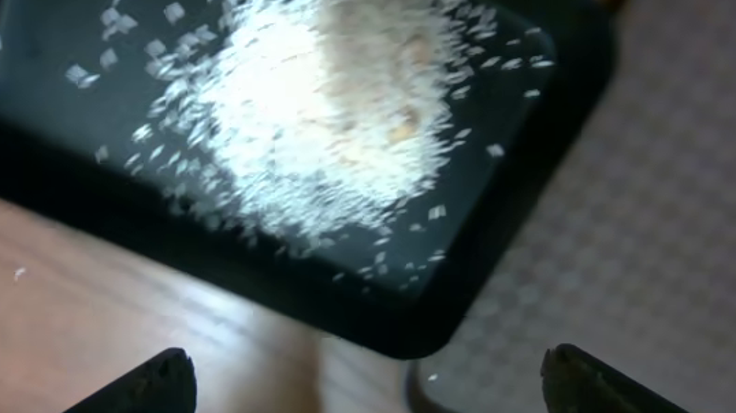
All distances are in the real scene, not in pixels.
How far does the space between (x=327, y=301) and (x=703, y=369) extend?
0.25m

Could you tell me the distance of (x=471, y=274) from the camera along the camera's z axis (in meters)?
0.23

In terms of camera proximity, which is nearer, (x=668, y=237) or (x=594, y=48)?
(x=594, y=48)

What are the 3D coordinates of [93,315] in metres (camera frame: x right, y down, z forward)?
(-0.158, 0.063, 0.252)

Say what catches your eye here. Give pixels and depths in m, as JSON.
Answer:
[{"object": "black tray", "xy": [513, 198], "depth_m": 0.226}, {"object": "dark brown serving tray", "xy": [691, 241], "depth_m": 0.260}]

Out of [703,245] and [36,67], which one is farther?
[703,245]

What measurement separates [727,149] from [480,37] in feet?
0.51

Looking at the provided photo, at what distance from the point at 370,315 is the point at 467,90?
0.13 m

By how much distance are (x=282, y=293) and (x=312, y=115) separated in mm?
92

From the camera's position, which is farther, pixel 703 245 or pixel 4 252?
pixel 703 245

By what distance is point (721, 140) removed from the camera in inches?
9.55

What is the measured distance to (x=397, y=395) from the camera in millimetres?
281

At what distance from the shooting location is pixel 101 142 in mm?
224

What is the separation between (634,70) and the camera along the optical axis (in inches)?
9.01

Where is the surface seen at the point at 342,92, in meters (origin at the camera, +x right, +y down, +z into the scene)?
(-0.013, -0.056, 0.221)

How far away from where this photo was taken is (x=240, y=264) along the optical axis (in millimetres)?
235

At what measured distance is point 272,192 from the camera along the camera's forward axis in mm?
236

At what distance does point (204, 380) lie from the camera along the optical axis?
0.888 feet
